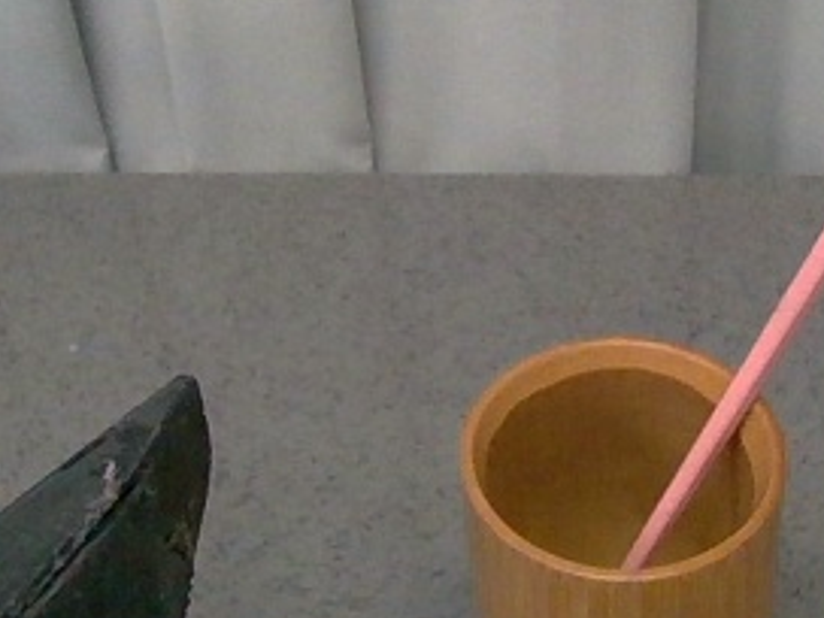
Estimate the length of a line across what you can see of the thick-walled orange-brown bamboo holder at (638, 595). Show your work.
Physical size ≈ 7.2 cm
Edges: (477, 595), (770, 595)
Apparent size = 770 − 477 = 293 px
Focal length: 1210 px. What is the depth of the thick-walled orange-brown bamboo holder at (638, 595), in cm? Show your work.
Distance from the camera = focal length × physical size ÷ apparent size = 1210 × 7.2 ÷ 293 = 29.7 cm
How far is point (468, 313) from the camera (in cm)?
53.8
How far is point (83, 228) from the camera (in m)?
0.592
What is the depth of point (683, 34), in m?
0.608
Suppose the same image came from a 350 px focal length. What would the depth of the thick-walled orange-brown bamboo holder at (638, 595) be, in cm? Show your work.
Distance from the camera = focal length × physical size ÷ apparent size = 350 × 7.2 ÷ 293 = 8.6 cm
